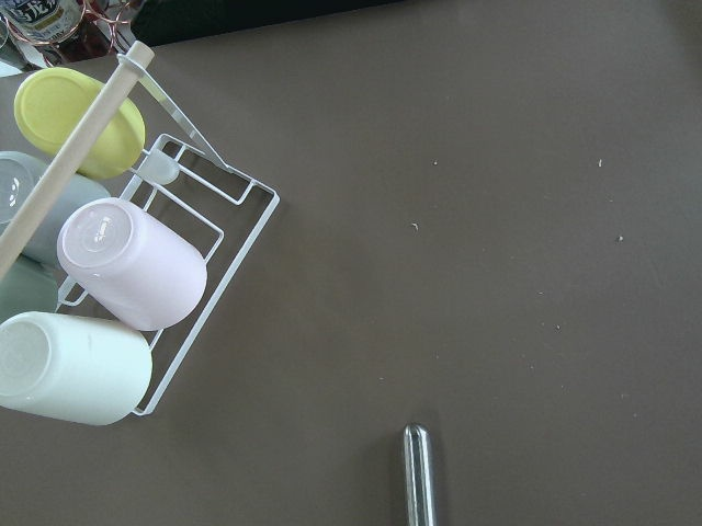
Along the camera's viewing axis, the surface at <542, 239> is 45 cm out.
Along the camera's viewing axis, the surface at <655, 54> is 48 cm out.
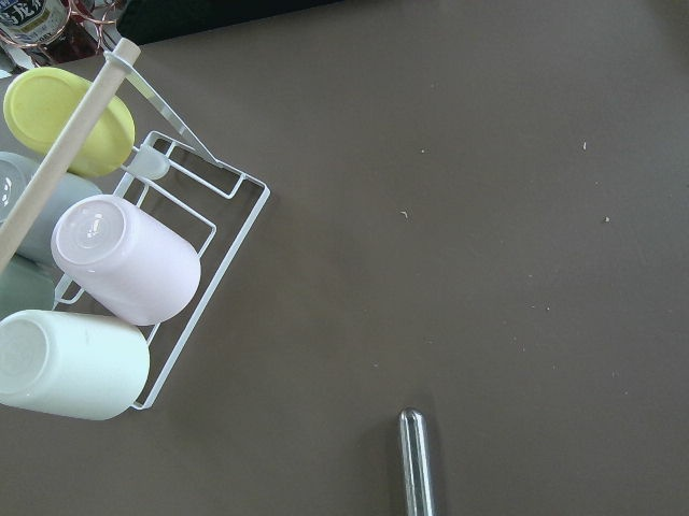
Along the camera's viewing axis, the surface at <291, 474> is 42 cm out.
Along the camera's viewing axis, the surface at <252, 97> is 50 cm out.
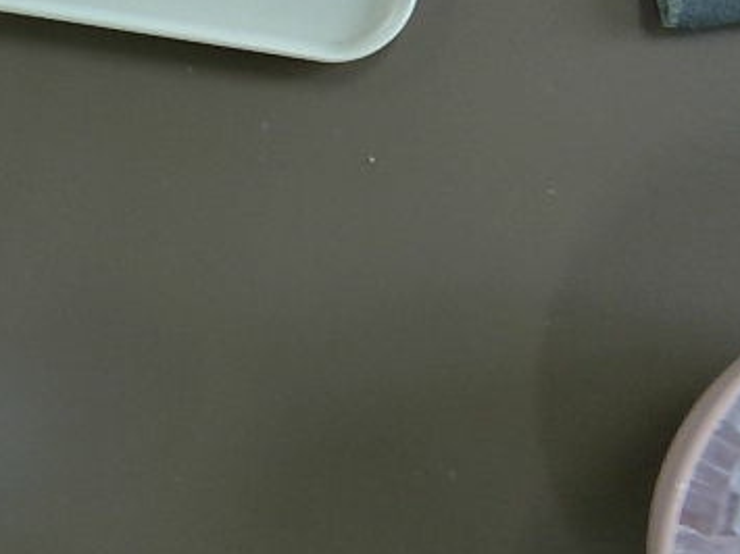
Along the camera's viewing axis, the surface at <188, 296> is 40 cm out.
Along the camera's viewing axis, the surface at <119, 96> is 40 cm out.
